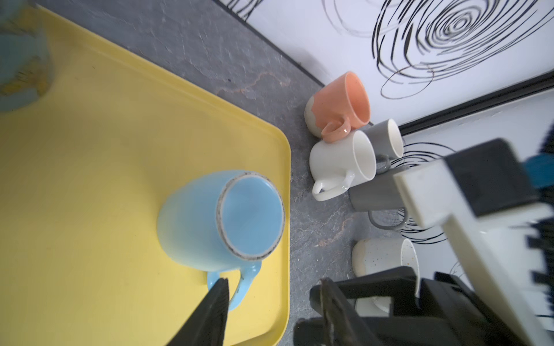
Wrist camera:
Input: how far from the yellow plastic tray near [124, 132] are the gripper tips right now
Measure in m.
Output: 0.185 m.
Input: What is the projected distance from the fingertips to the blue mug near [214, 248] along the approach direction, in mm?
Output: 29 mm.
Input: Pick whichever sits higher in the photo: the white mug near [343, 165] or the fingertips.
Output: The white mug near [343, 165].
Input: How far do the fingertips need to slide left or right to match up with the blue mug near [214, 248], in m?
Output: 0.037 m to the left.
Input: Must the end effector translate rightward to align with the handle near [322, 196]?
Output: Yep.
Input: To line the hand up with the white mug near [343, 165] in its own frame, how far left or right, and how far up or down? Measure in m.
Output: 0.112 m to the right, then 0.035 m down.
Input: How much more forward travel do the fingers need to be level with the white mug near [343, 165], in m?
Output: 0.219 m.
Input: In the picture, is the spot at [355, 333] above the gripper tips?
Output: Nope.
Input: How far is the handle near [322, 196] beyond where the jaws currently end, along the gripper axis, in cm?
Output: 20.2 cm.
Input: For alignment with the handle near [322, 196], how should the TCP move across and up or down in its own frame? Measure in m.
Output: 0.079 m to the right, then 0.079 m down.
